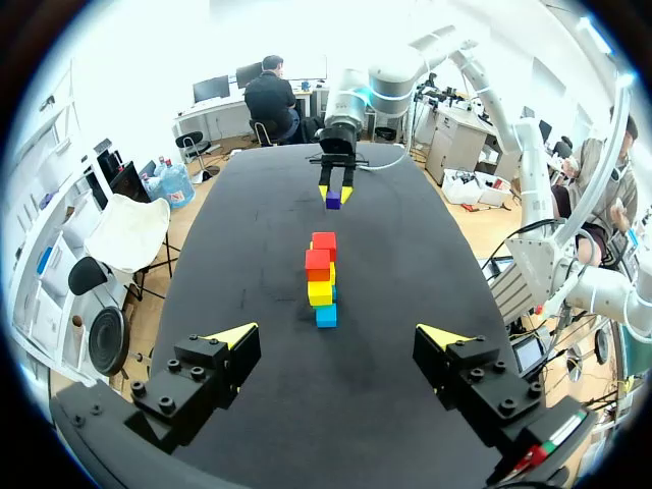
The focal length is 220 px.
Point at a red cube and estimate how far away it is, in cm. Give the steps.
Location: (318, 259)
Endpoints: (317, 250), (317, 280)
Size in the image = 280 - 250 = 30 px
Physical size ≈ 3.9 cm
Depth = focal length × physical size / size in the image = 220 × 3.9 / 30 = 28.6 cm
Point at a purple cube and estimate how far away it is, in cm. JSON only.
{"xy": [333, 203], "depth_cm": 45.3}
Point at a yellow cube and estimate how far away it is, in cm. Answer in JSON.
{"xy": [320, 290], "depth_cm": 27.4}
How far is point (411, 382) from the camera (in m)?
0.269
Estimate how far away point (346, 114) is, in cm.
41.7
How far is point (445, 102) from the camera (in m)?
1.624
